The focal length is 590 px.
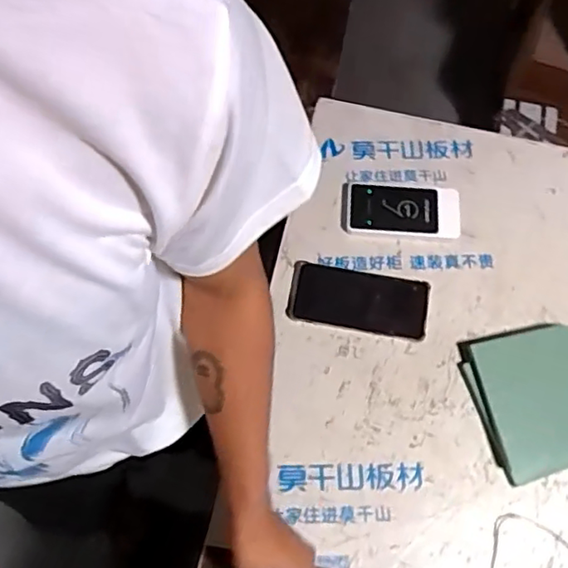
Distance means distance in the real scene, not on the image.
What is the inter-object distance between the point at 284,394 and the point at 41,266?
0.494 metres

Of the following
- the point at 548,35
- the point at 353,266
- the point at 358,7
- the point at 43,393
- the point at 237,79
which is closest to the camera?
the point at 237,79

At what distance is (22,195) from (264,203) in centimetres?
16.9

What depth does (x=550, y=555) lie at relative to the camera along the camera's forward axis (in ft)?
2.128

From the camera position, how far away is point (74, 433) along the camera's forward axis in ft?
1.267

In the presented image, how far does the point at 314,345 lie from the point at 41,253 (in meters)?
0.510

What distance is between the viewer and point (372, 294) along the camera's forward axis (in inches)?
28.70

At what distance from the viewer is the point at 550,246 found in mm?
769

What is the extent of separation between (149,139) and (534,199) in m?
0.683

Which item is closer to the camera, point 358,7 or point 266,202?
point 266,202

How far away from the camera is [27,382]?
0.284m

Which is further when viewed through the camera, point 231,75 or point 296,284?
point 296,284

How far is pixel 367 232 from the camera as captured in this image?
29.70 inches

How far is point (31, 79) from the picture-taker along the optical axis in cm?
20.2

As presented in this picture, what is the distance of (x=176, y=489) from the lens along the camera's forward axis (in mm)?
1358

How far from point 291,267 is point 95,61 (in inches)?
21.74

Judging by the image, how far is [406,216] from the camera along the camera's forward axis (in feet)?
2.477

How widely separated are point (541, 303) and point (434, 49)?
1.175 meters

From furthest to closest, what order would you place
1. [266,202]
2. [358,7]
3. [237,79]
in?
[358,7] → [266,202] → [237,79]

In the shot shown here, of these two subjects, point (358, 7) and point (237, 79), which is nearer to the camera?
point (237, 79)

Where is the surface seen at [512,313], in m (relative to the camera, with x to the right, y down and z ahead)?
(0.284, 0.037, 0.736)

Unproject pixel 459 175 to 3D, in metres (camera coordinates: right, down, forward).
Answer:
(0.235, -0.145, 0.793)

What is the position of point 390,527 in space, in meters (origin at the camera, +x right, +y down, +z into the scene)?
(0.118, 0.269, 0.654)
